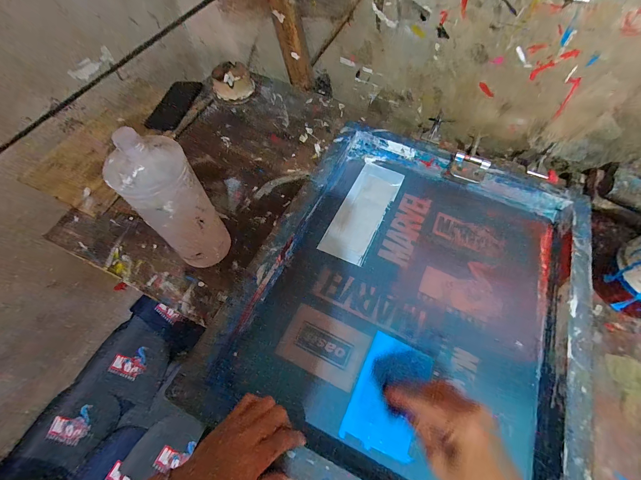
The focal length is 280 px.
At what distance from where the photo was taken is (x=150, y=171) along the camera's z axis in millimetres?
290

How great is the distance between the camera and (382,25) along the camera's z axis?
552mm

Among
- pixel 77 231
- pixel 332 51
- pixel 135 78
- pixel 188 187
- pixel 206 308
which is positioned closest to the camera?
pixel 188 187

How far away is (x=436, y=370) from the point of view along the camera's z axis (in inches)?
15.23

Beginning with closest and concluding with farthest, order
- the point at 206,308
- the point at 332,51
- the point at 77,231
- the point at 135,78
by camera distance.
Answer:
the point at 206,308 → the point at 77,231 → the point at 332,51 → the point at 135,78

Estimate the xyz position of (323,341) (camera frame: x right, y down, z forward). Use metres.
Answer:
(0.004, 0.143, 0.401)

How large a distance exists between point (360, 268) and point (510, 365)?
244 millimetres

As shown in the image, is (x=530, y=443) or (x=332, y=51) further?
(x=332, y=51)

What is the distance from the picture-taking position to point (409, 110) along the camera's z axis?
65.1 centimetres

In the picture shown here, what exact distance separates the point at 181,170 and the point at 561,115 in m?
0.657

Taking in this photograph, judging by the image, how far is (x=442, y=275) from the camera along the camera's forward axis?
45.9cm

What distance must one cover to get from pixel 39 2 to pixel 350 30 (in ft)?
1.884

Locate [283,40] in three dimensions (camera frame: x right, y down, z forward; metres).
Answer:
(-0.082, -0.439, 0.625)

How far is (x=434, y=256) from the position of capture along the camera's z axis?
1.555 ft

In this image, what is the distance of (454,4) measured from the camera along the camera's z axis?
47.6cm

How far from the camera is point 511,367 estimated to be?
0.392 m

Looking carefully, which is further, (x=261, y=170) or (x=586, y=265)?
(x=261, y=170)

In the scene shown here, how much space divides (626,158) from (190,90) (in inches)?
35.54

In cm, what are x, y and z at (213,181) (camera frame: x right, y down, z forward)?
(-20.7, -11.3, 54.8)

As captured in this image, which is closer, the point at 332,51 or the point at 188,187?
the point at 188,187

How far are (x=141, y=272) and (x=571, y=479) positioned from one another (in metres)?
0.616

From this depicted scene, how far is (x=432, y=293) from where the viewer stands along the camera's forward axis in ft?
1.461

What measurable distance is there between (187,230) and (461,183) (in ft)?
1.605
